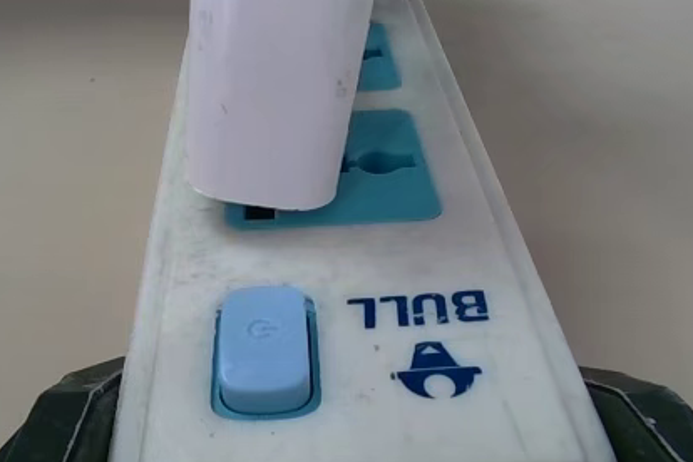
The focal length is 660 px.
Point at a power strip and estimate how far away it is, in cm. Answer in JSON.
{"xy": [447, 442], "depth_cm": 7.0}
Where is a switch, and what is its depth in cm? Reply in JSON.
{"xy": [265, 343], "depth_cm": 7.7}
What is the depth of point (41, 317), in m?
0.135
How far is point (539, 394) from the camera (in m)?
0.074
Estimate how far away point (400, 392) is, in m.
0.075
